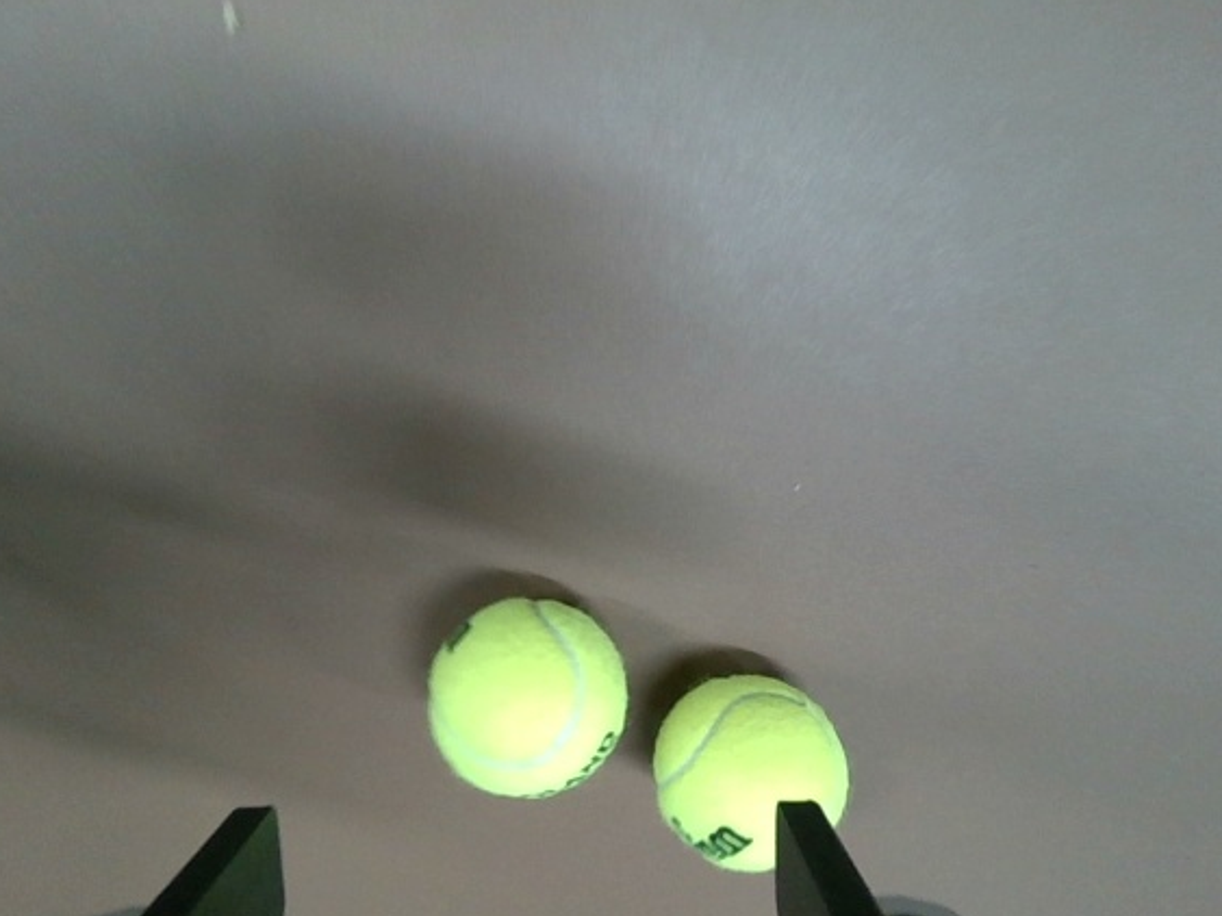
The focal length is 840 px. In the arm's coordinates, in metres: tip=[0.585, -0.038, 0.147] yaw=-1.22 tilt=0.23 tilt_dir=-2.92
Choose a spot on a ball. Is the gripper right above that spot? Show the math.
Ball: at (528, 680)
Going straight down, the gripper lands at: (562, 550)
Offset right in the image ≈ -0.008 m
Offset up in the image ≈ -0.019 m
Image right, in the arm's axes = (cos(yaw), sin(yaw)) = (cos(-1.22), sin(-1.22)) = (0.344, -0.939)
Image up, in the arm's axes = (-sin(yaw), cos(yaw)) = (0.939, 0.344)
Move = offset right · image right + offset up · image up = -0.008 · (0.344, -0.939) + (-0.019) · (0.939, 0.344) = (-0.021, 0.001) m
Goal = tip + move = (0.585, -0.038) + (-0.021, 0.001) = (0.564, -0.037) m
Length of the move = √((-0.021)² + 0.001²) = 0.021 m
Lined up (within 0.02 m)? 0.021 ≥ 0.02, so no
